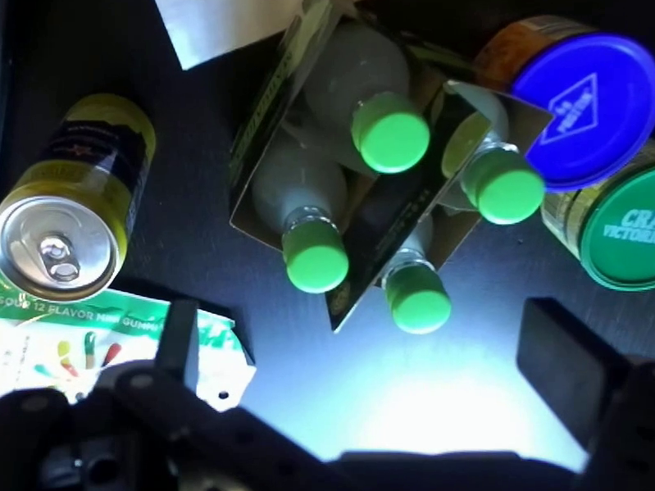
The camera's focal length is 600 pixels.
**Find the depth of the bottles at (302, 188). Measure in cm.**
28.1 centimetres

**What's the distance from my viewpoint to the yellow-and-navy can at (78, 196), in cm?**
24.6 centimetres

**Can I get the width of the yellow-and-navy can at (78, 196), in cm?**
5.2 centimetres

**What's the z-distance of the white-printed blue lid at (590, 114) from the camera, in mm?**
322 millimetres

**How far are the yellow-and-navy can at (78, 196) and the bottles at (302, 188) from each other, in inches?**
4.0 inches

